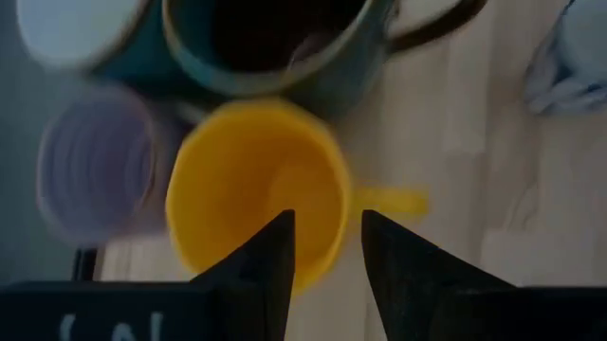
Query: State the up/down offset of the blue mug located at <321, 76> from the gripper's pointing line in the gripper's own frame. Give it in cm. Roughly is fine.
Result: 5 up
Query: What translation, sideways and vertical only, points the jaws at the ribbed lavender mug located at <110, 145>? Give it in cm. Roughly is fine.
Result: 11 to the left and 2 up
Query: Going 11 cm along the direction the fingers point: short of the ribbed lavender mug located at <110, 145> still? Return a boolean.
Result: false
